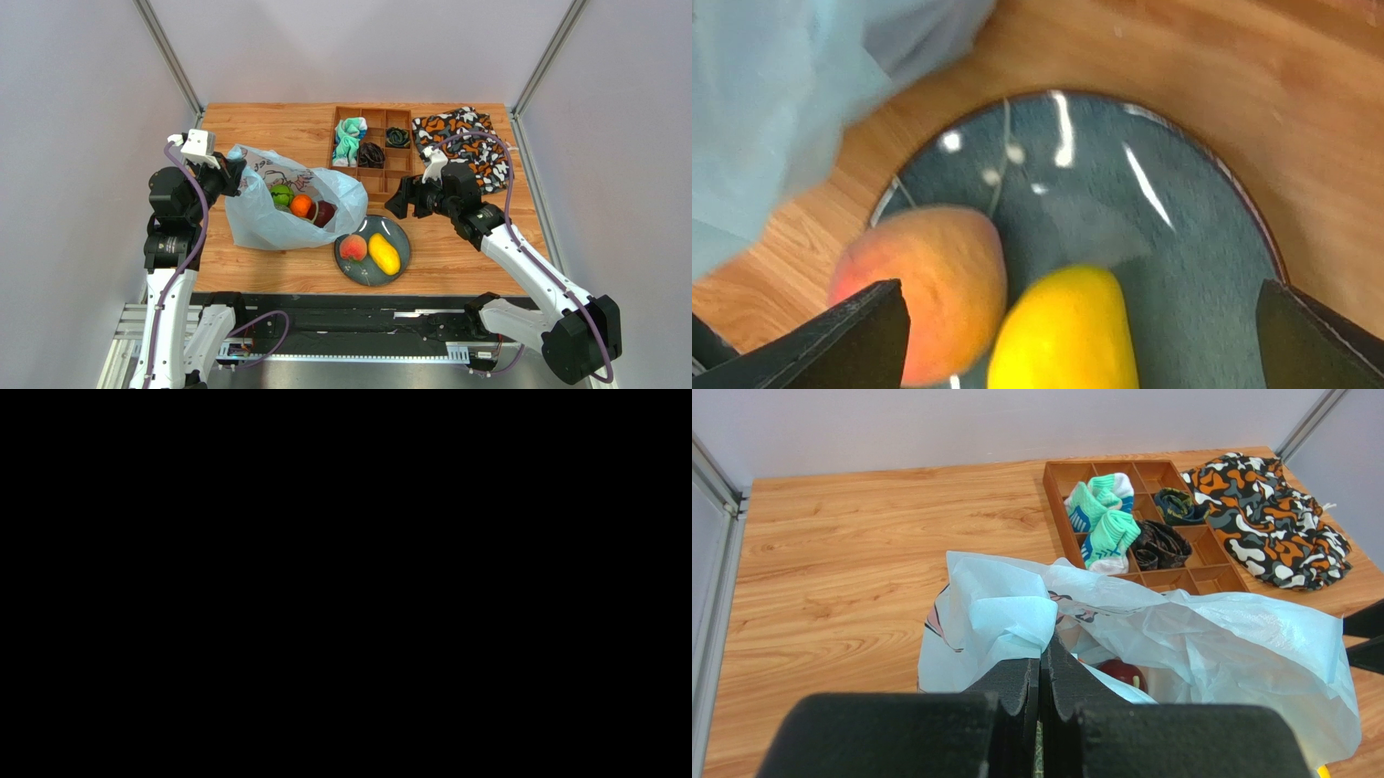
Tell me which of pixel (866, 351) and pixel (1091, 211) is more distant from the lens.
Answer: pixel (1091, 211)
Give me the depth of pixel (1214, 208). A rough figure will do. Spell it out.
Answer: twenty-seven centimetres
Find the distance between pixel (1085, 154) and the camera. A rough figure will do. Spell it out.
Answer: thirty centimetres
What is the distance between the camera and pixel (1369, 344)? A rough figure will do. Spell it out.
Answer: ten centimetres
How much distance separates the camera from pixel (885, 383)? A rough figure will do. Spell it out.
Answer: thirteen centimetres
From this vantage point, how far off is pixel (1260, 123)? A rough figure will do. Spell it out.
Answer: twenty-nine centimetres
